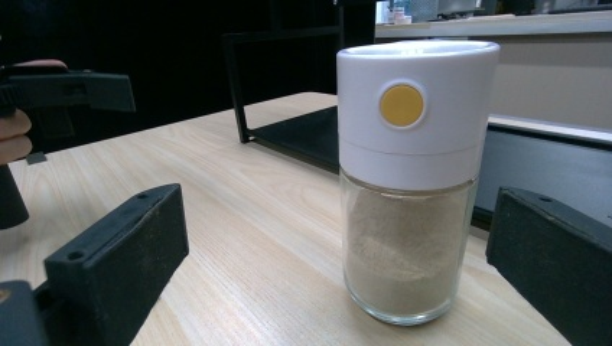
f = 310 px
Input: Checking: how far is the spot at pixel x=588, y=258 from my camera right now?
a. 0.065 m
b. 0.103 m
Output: a.
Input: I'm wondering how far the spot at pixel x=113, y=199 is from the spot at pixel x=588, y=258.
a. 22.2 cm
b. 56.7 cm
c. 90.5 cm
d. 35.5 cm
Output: d.
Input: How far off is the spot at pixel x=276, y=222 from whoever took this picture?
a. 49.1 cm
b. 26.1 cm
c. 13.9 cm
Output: b.
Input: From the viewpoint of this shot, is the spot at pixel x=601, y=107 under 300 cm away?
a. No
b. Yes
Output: b.
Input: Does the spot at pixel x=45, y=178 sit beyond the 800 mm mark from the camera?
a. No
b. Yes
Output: a.
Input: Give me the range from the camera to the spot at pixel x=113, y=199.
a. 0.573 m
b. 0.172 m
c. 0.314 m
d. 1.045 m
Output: c.
